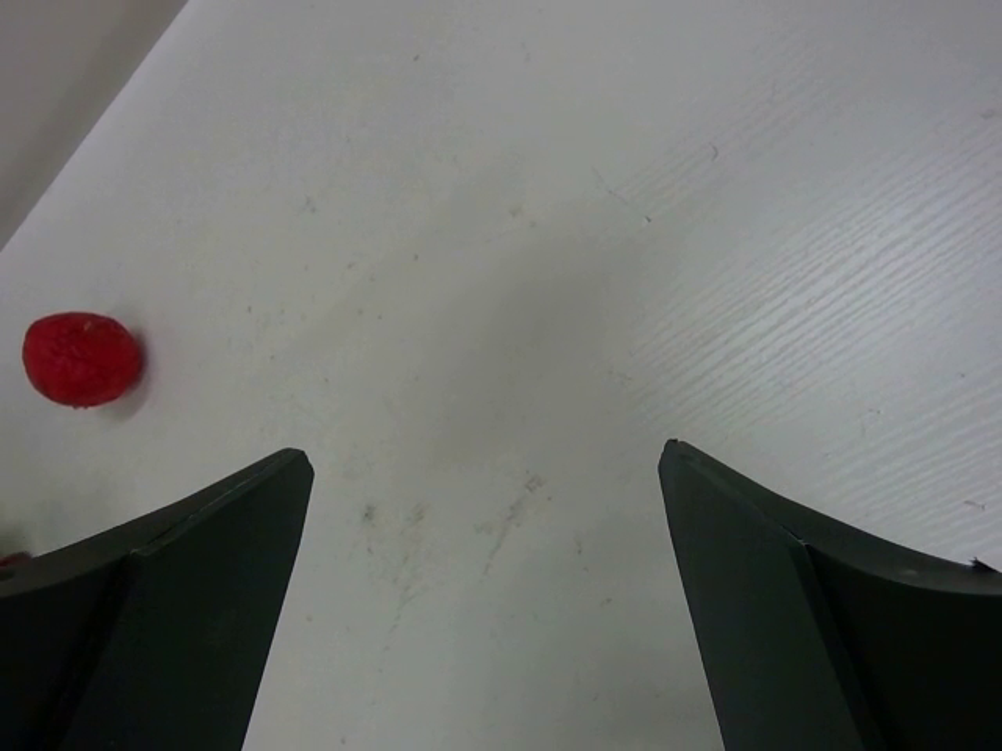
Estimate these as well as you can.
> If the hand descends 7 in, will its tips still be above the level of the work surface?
No
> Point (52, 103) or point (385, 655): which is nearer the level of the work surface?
Point (385, 655)
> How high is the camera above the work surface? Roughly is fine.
10 in
